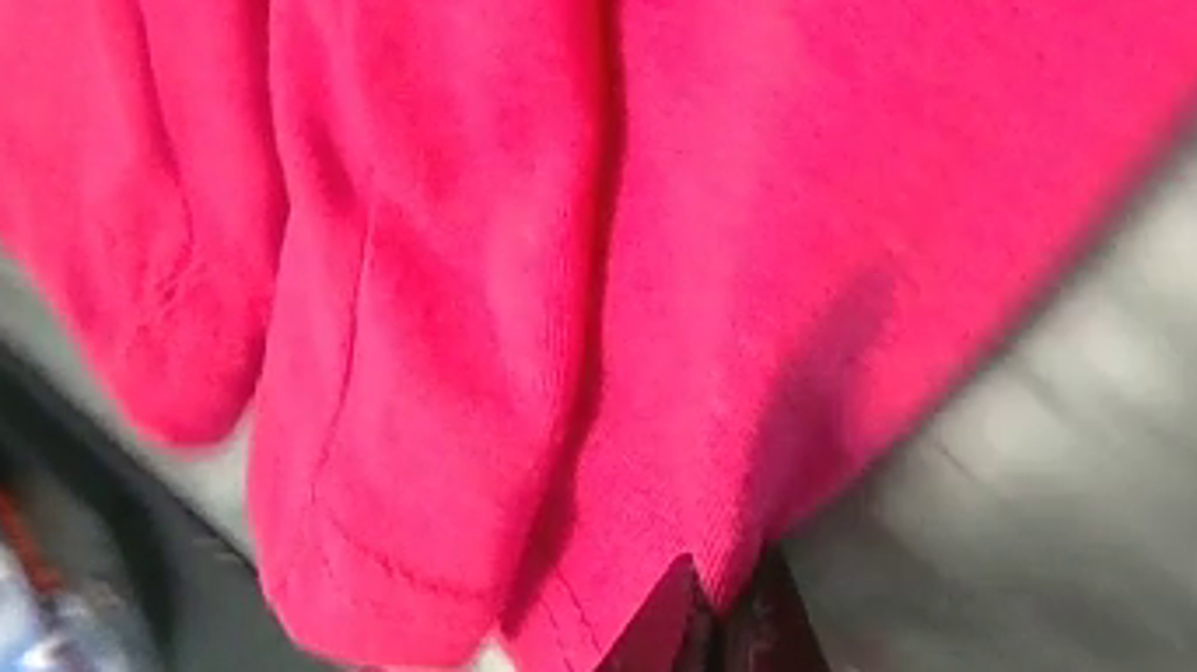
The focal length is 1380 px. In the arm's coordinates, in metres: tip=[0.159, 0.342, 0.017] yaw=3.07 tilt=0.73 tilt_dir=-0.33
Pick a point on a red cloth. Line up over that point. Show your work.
Red cloth: at (547, 43)
Going straight down, the gripper lands at: (751, 574)
Gap right in the picture: about -0.016 m
Gap up in the picture: about 0.059 m
Picture right, in the arm's axes = (cos(yaw), sin(yaw)) = (cos(3.07), sin(3.07)) = (-0.997, 0.072)
Picture up, in the arm's axes = (-sin(yaw), cos(yaw)) = (-0.072, -0.997)
Move = gap right * picture right + gap up * picture up = -0.016 * (-0.997, 0.072) + 0.059 * (-0.072, -0.997) = (0.012, -0.060) m
Goal = tip + move = (0.159, 0.342) + (0.012, -0.060) = (0.171, 0.282) m
Length of the move = sqrt(0.012^2 + (-0.060)^2) = 0.061 m
Lined up already (within 0.02 m)? 0.061 >= 0.02, so no
